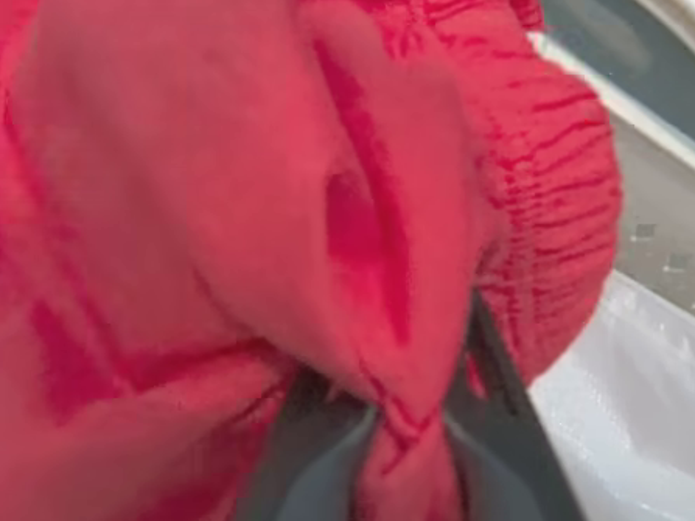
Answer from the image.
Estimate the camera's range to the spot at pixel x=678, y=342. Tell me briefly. Approximately 203 mm.
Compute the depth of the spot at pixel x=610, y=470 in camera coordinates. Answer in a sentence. It's roughly 202 mm from the lens.
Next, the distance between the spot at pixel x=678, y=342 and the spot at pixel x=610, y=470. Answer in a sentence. It's about 40 mm.
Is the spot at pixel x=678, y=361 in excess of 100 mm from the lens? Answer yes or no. yes
